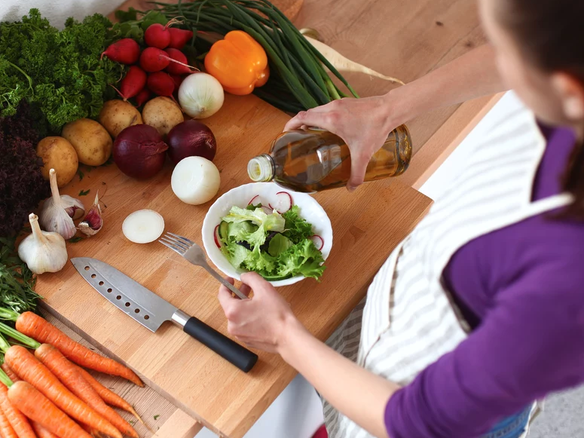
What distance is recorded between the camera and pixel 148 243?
44.2 inches

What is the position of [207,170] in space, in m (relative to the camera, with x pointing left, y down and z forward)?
(0.16, -0.09, 1.14)

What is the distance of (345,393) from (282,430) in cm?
70

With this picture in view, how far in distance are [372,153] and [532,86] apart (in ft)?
1.69

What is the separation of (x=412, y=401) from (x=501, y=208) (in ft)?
0.77

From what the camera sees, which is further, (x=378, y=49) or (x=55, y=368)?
(x=378, y=49)

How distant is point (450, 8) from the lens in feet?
5.26

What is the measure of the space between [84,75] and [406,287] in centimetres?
72

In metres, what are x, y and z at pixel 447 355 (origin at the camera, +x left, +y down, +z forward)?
(-0.16, 0.14, 0.64)

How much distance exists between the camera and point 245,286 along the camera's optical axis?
1.00m

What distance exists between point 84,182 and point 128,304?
306mm

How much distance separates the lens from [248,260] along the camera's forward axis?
3.43 feet

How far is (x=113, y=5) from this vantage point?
4.93ft

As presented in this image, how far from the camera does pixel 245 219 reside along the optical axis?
1.07 meters

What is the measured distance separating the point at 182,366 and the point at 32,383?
9.2 inches

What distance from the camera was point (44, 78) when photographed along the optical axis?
1114mm

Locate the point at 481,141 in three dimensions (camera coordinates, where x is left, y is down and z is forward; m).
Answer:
(-0.25, -0.10, 0.83)

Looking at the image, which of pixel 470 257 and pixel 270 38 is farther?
pixel 270 38

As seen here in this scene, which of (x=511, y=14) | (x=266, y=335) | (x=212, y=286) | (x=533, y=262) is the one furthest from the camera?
(x=212, y=286)

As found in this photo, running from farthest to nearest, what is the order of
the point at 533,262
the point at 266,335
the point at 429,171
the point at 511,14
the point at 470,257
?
the point at 429,171
the point at 266,335
the point at 470,257
the point at 533,262
the point at 511,14

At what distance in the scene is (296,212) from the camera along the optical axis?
3.62 feet

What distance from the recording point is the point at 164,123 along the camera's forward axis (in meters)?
1.23

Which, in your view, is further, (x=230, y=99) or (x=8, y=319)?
(x=230, y=99)
